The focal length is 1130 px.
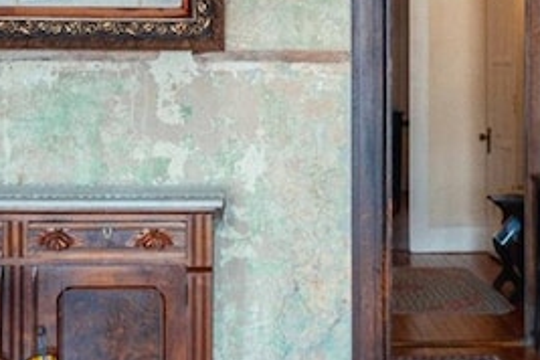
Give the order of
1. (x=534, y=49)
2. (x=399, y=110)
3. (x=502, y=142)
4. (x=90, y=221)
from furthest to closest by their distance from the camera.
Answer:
(x=399, y=110) > (x=502, y=142) > (x=534, y=49) > (x=90, y=221)

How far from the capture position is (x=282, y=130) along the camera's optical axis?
3998 mm

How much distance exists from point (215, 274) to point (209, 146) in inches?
17.8

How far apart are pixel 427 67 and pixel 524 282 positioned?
2858 millimetres

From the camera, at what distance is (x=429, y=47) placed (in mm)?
8700

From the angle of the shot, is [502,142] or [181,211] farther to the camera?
[502,142]

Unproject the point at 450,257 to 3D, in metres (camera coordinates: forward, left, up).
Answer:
(8.61, -1.36, -0.59)

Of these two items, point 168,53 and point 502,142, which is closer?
point 168,53

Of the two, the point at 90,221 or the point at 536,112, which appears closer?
the point at 90,221

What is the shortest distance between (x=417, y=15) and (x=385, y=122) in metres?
4.88

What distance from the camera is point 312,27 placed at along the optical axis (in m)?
3.97

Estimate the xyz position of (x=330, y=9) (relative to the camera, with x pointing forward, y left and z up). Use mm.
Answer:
(3963, -215, 604)

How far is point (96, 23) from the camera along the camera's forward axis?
3.91 metres

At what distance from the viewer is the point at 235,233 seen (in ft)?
13.2

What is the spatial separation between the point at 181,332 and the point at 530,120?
3254mm

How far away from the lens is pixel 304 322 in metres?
4.06

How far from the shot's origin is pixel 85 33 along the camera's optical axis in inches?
154

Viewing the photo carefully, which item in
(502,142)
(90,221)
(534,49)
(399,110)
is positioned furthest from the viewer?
(399,110)

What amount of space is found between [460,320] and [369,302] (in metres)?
2.70

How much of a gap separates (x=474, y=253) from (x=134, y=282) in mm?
5588

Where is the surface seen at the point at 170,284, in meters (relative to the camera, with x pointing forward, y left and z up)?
(3.59, 0.31, -0.33)

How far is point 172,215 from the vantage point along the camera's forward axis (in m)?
3.56

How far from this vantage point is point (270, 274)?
13.3ft
